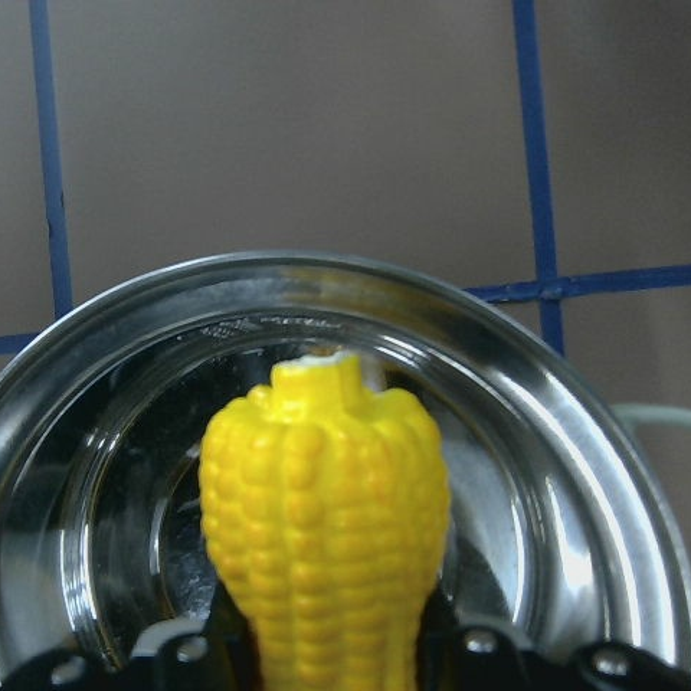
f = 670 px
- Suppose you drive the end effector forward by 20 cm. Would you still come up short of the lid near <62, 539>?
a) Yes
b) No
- b) No
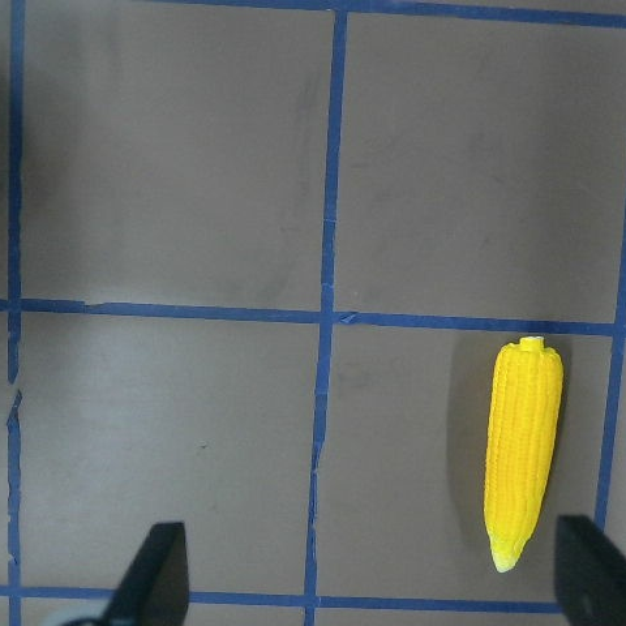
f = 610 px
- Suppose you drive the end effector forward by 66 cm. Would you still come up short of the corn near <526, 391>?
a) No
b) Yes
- a) No
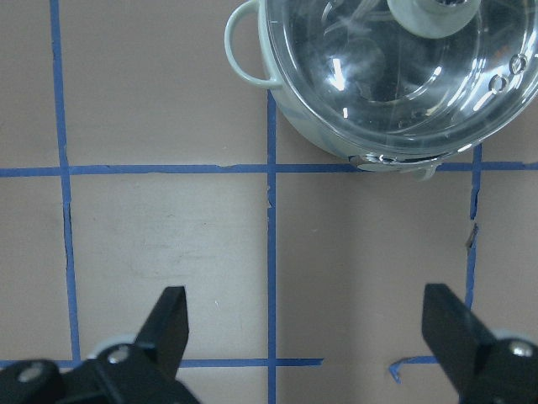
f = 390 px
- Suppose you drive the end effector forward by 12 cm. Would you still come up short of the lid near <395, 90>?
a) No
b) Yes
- b) Yes
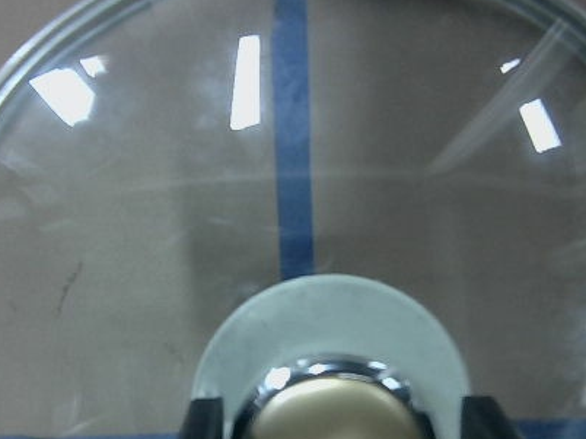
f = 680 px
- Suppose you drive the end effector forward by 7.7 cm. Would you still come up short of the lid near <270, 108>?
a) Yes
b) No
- b) No
